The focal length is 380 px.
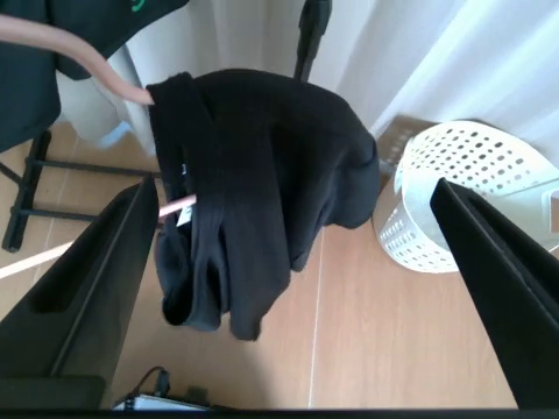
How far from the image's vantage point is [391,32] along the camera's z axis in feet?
2.315

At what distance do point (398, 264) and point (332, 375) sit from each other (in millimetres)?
412

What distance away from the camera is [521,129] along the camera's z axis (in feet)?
3.279

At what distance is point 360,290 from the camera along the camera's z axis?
3.958 ft

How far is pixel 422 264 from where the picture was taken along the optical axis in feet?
3.662

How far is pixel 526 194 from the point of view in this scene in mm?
1056

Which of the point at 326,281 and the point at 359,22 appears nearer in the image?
the point at 359,22

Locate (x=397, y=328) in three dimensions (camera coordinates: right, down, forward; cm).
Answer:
(36.8, 37.4, 118.1)

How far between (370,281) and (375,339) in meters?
0.179

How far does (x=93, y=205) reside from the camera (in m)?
1.196

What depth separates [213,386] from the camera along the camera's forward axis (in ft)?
3.487

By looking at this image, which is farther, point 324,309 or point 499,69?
point 324,309

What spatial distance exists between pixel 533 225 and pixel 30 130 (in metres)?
1.159

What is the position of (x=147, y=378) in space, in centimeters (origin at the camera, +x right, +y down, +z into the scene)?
(-36.9, 47.1, 102.2)

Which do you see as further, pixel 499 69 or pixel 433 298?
pixel 433 298

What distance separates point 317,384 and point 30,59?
1048 millimetres

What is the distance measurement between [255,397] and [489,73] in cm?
101.5

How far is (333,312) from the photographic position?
1176 millimetres

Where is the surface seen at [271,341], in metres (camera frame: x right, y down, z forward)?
(-0.025, 0.399, 1.129)

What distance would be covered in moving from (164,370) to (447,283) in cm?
92.3

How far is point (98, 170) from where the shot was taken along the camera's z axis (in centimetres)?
123.4
